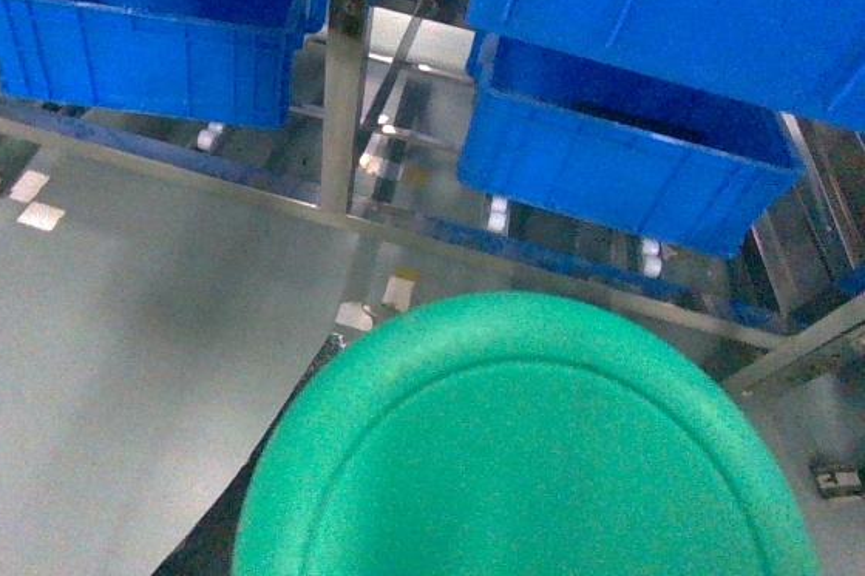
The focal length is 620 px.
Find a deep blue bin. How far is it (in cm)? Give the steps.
Location: (584, 139)
Edges: (474, 109), (782, 194)
Span in the image = √((782 - 474)² + (194 - 109)²) = 320 px
Actual span ≈ 41.5 cm
Distance = focal length × actual span / span in the image = 620 × 41.5 / 320 = 80.4 cm
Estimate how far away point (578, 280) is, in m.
0.84
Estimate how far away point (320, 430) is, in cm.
9.8
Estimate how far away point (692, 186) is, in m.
0.83
